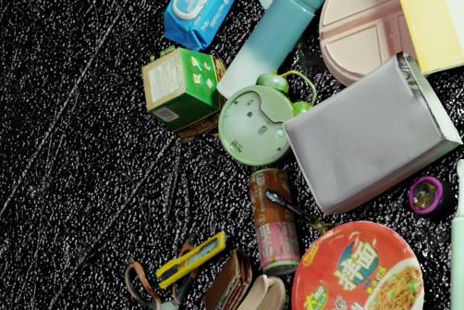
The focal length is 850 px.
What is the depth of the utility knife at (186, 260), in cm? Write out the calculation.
Edge pixels: (157, 282), (225, 235)
True size parallel to the image plane ≈ 12.6 cm
Size in pixels = √((225 - 157)² + (282 - 235)²) = 83 px
Depth = focal length × true size / size in pixels = 850 × 12.6 / 83 = 129.0 cm
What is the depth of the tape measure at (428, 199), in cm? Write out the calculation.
Edge pixels: (406, 198), (455, 198)
True size parallel to the image plane ≈ 6.3 cm
Size in pixels = 455 - 406 = 49 px
Depth = focal length × true size / size in pixels = 850 × 6.3 / 49 = 109.3 cm
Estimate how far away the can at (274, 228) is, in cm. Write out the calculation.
Edge pixels: (267, 168), (283, 275)
True size parallel to the image plane ≈ 15.5 cm
Size in pixels = √((283 - 267)² + (275 - 168)²) = 108 px
Depth = focal length × true size / size in pixels = 850 × 15.5 / 108 = 122.0 cm
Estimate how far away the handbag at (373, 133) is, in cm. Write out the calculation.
Edge pixels: (304, 178), (438, 98)
True size parallel to the image plane ≈ 20.8 cm
Size in pixels = √((438 - 304)² + (178 - 98)²) = 156 px
Depth = focal length × true size / size in pixels = 850 × 20.8 / 156 = 113.3 cm
